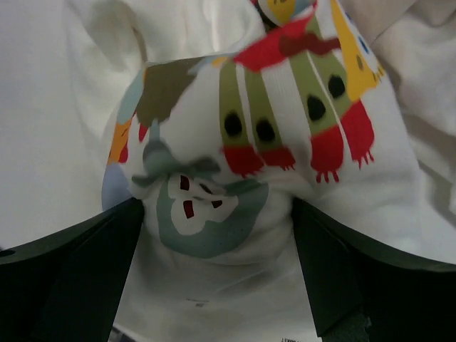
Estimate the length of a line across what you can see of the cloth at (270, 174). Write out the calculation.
True size ~ 15.3 cm
Edge pixels: (102, 194), (414, 158)
Size in the image = sqrt((414 - 102)**2 + (194 - 158)**2) = 314 px
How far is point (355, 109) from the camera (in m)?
0.113
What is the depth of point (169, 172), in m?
0.123
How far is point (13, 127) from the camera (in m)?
0.196
